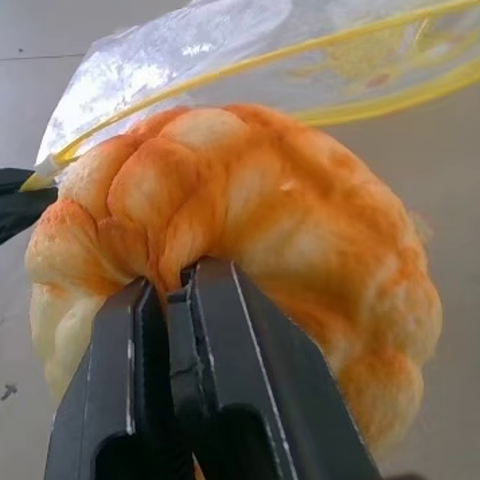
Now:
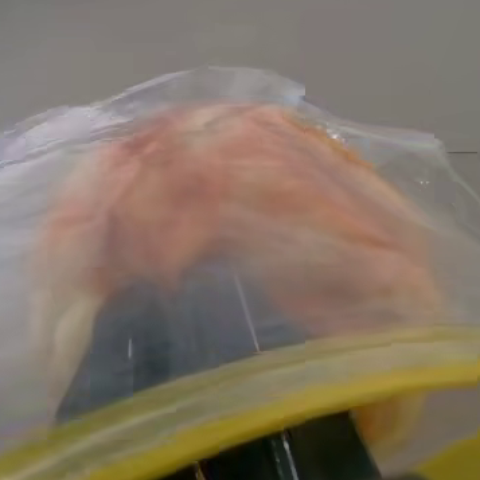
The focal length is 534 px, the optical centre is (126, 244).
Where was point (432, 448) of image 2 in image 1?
out of view
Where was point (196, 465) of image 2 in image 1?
on the gripper
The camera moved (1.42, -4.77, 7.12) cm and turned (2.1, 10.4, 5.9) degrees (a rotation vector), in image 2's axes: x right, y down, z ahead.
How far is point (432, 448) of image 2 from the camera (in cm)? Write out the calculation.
Match in image 1: out of view, so can't triangulate
Estimated depth ≈ 13.3 cm
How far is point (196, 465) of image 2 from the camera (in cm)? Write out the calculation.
Match in image 1: it moves with the camera, so can't triangulate
Estimated depth ≈ 7.3 cm
